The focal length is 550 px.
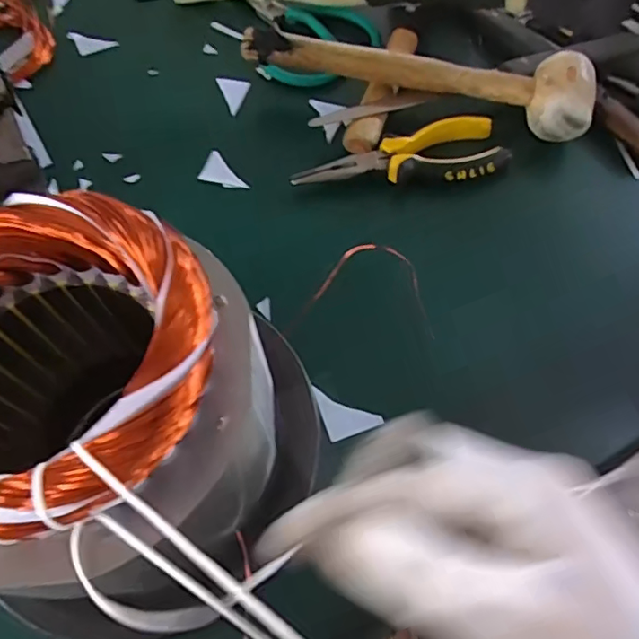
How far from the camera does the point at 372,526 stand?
0.172m

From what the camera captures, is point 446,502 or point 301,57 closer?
point 446,502

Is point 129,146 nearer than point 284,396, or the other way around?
point 284,396

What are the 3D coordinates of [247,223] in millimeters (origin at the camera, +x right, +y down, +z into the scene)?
(-54, -72, 416)

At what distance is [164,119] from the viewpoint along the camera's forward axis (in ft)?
1.528

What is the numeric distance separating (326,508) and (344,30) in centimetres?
47.0

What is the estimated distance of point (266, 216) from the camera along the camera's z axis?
41.6 centimetres

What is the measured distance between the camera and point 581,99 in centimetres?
39.1

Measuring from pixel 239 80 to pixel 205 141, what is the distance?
0.252 ft

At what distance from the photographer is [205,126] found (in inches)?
17.94

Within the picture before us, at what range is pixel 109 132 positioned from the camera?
46.3 cm

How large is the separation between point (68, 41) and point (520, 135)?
420 millimetres

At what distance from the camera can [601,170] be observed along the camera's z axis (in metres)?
0.421

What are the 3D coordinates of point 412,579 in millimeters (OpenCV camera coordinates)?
(28, 78, 166)

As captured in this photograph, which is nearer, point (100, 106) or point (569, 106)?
point (569, 106)

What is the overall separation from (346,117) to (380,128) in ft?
0.093

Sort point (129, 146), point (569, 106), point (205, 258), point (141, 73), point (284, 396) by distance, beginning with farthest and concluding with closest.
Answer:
point (141, 73) > point (129, 146) > point (569, 106) > point (284, 396) > point (205, 258)

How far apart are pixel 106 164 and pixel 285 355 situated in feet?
0.776

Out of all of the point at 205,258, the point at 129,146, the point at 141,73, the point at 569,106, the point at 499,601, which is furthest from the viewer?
the point at 141,73

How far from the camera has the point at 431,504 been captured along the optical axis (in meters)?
0.175

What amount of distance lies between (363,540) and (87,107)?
45.4cm

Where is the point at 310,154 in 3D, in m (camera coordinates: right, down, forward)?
(-0.007, -0.128, 0.429)

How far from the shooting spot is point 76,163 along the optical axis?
44.3cm
